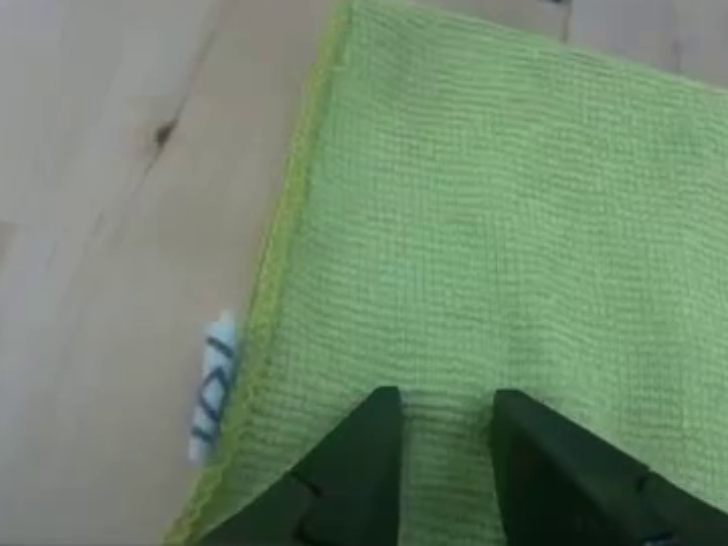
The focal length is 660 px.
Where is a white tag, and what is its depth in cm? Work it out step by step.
Pixel: (213, 387)
Endpoints: (201, 466), (225, 312)
Span in pixels = sqrt((225 - 201)**2 + (466 - 312)**2) = 156 px
Real span ~ 2.5 cm
Depth = focal length * real span / span in pixels = 660 * 2.5 / 156 = 10.6 cm
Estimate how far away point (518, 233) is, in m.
0.119
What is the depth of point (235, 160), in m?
0.119
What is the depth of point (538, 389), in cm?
11.1
